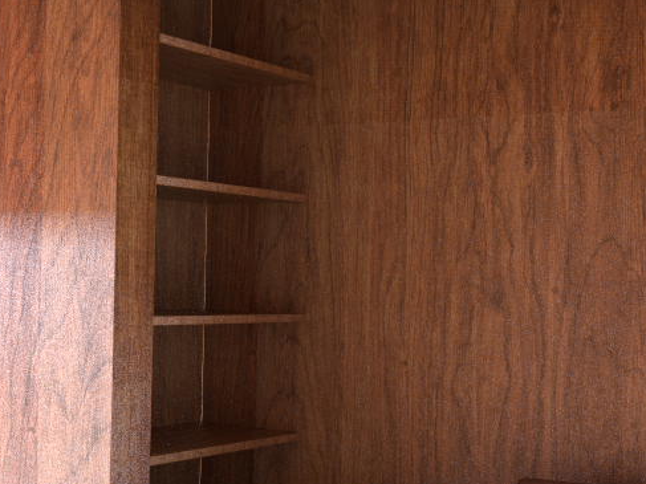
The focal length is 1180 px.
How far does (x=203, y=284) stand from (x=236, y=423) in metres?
0.48

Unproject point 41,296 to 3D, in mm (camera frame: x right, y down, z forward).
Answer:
(-757, 148, 3210)

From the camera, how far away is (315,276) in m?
3.73

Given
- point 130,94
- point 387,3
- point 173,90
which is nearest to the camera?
point 130,94

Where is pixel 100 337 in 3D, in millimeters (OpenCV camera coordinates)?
(-578, 250, 3081)

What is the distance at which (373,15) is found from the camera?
12.0ft

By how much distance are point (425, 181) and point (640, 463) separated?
3.40ft

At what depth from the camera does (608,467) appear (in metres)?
3.14

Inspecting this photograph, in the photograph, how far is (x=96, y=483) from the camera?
3070 millimetres

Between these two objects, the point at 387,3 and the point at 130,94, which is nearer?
the point at 130,94

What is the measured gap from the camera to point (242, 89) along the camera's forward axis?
155 inches

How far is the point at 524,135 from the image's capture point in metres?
3.33

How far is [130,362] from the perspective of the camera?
310cm

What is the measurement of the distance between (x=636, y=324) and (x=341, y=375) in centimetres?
97

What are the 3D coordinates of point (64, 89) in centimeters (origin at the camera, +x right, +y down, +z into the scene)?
(-68, -40, 319)

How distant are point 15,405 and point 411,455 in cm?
115

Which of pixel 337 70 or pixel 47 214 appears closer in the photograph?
pixel 47 214

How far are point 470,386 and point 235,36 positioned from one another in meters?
1.43

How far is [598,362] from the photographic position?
3.17 metres

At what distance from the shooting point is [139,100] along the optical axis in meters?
3.13

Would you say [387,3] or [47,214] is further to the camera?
[387,3]

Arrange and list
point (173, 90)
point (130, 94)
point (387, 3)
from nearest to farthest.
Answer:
point (130, 94)
point (387, 3)
point (173, 90)

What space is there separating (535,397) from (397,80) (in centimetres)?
104
